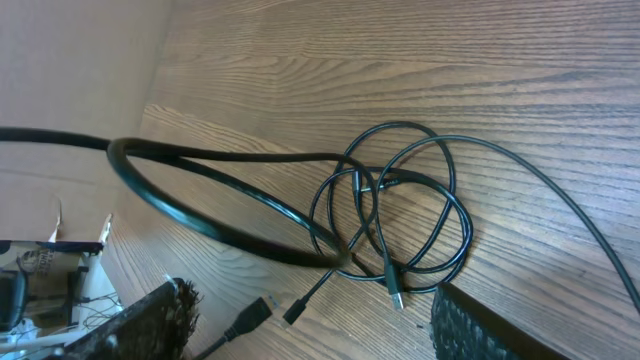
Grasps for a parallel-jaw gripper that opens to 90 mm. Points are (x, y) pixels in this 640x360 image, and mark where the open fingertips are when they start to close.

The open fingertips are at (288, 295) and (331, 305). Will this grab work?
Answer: Yes

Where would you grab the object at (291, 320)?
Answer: [[294, 288], [325, 318]]

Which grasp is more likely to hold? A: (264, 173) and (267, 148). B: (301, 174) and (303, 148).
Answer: A

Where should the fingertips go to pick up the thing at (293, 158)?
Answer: [[268, 149], [269, 170]]

